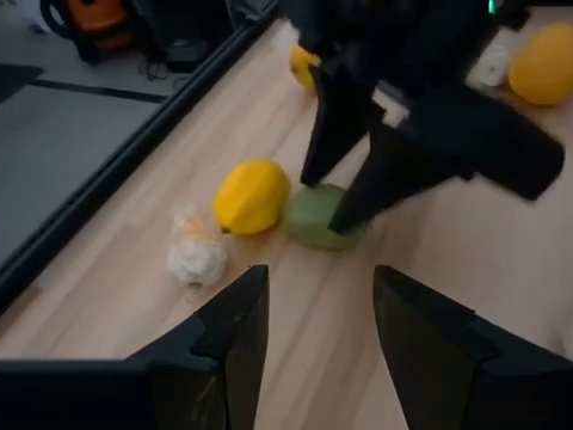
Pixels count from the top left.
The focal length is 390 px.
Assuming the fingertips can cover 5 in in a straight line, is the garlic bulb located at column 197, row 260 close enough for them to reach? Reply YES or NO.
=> NO
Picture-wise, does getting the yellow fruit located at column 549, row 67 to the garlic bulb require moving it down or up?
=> down
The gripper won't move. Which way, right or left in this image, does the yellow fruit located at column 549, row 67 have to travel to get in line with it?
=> left
